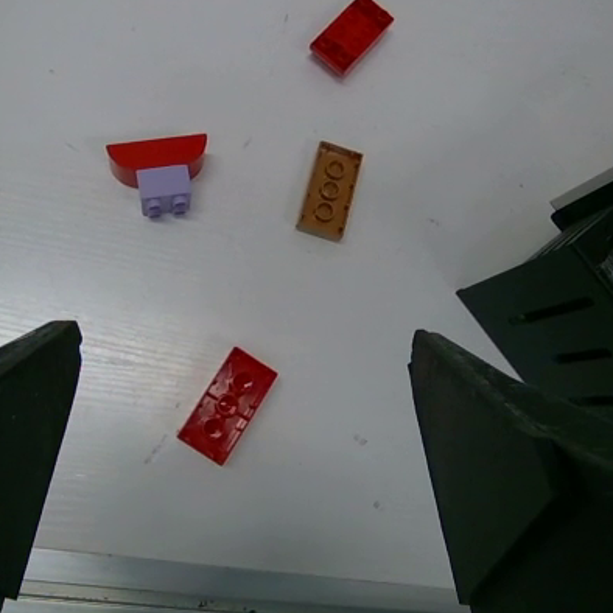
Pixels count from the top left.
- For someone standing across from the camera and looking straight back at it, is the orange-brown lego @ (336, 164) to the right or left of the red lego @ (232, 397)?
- left
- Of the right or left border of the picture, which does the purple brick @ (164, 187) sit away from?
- right
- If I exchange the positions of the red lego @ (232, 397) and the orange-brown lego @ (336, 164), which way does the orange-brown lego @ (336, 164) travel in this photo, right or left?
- left
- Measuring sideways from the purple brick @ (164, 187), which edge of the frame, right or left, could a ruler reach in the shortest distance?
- left
